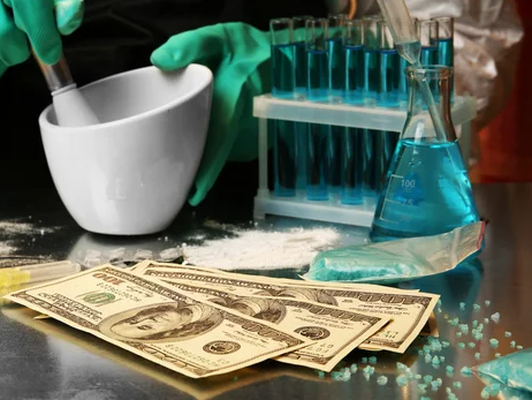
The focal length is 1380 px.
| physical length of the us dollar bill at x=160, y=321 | 15 cm |
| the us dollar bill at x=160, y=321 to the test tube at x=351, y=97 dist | 22 cm |
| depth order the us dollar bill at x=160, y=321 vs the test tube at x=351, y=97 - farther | the test tube |
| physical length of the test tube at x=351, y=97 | 11 cm |
